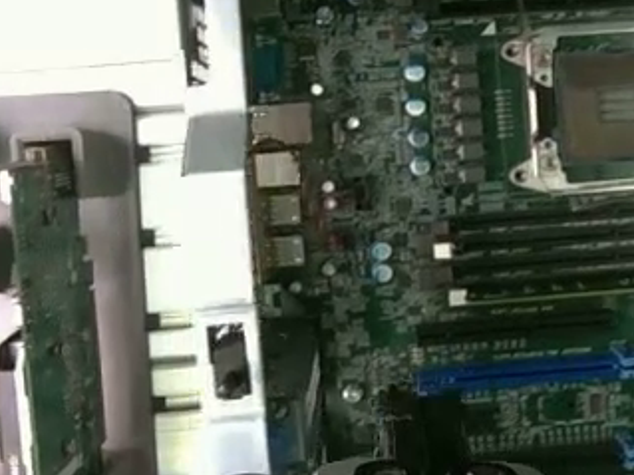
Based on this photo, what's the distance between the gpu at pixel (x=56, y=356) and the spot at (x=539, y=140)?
22.0 cm.
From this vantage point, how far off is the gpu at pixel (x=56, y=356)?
31.8 cm.
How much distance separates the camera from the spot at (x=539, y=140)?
33.8 cm.
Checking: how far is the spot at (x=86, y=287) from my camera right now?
35.1 cm.
